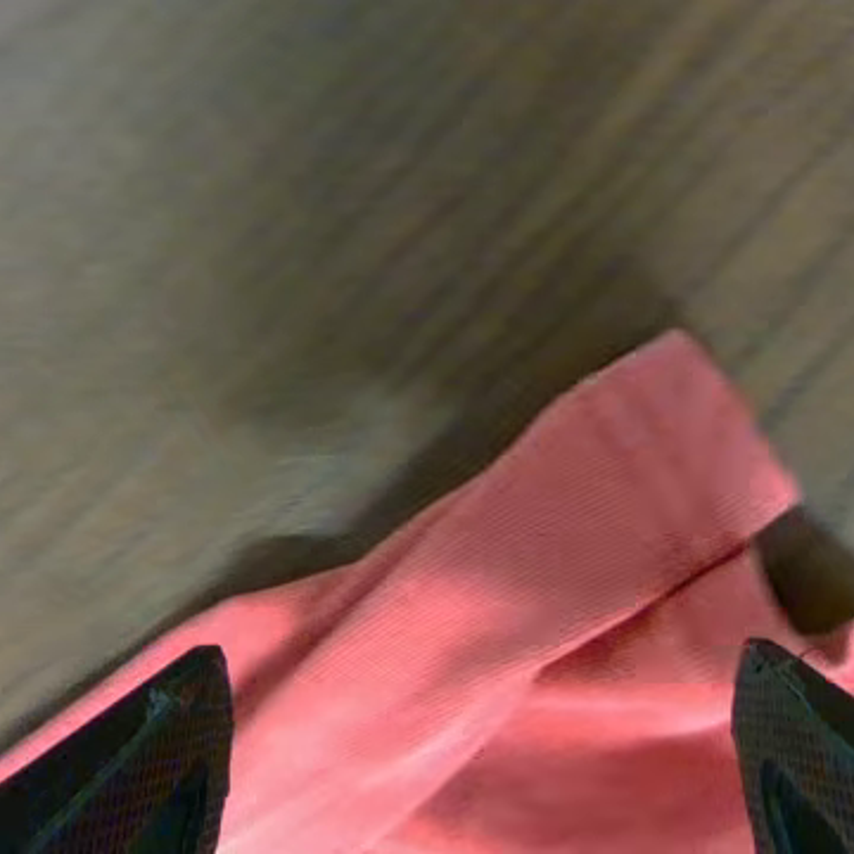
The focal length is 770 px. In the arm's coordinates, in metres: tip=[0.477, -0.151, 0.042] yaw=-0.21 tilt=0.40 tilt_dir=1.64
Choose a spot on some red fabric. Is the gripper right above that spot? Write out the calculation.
Red fabric: at (561, 755)
Going straight down, the gripper lands at: (500, 626)
Offset right in the image: about 0.010 m
Offset up in the image: about -0.028 m
Image right, in the arm's axes = (cos(yaw), sin(yaw)) = (cos(-0.21), sin(-0.21)) = (0.978, -0.208)
Image up, in the arm's axes = (-sin(yaw), cos(yaw)) = (0.208, 0.978)
Move = offset right * image right + offset up * image up = 0.010 * (0.978, -0.208) + (-0.028) * (0.208, 0.978) = (0.004, -0.029) m
Target = tip + move = (0.477, -0.151) + (0.004, -0.029) = (0.481, -0.180) m
Distance to move = sqrt(0.004^2 + (-0.029)^2) = 0.029 m
Lined up (within 0.02 m)? 0.029 >= 0.02, so no
